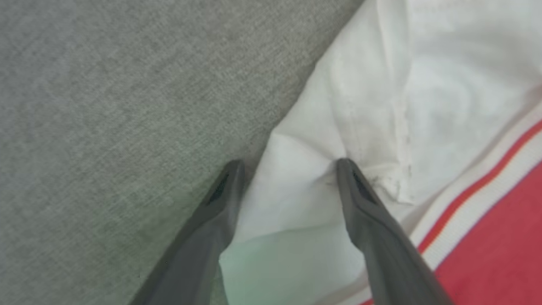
In this picture, how far from the camera is the surface at (460,9) in centimetres? Just the number.
7.6
Give the depth of the surface at (461,141) relative to the camera. Report lengths in centimetres. Just the number.
9.0
Depth estimate for the surface at (313,264), please. Report lengths in centimetres. Just the number.
10.2
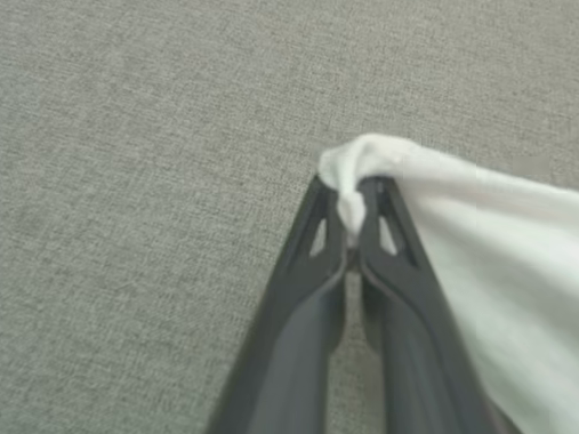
In this picture, how far from the camera is the surface at (93,224) in centimetres? Just the number.
17.4
Give the depth of the surface at (248,111) relative to the camera. Report lengths in centimetres. Just the number.
20.5
Depth estimate for the surface at (439,382), please. Report lengths in centimetres. Just the number.
6.8
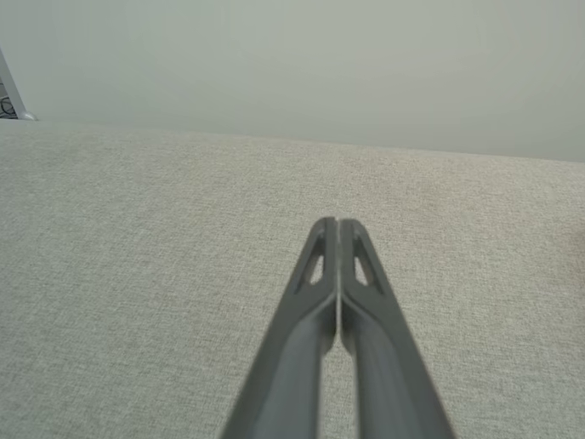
In this picture, how far from the camera is the surface at (197,336) in centimetres? Just the number.
25.2
Give the depth of the surface at (170,391) relative to the camera. Report lengths in centimetres. Just the number.
22.9
Depth estimate for the surface at (34,135), please. Report lengths in centimetres. Just the number.
48.9
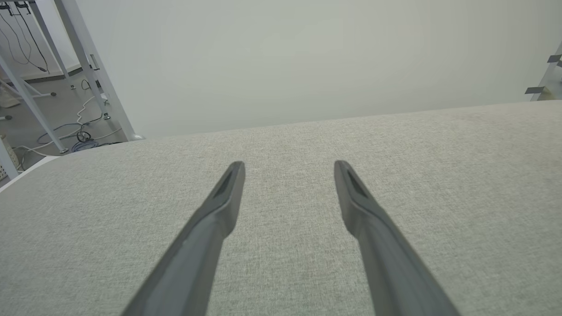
In this picture, how far from the camera is the surface at (101,121) in centimetres? Just the number.
134.4
Give the depth of the surface at (116,264) relative to the camera. Report lengths in centimetres. Just the number.
17.2
Depth estimate for the surface at (526,187), please. Report lengths in centimetres. Just the number.
20.5
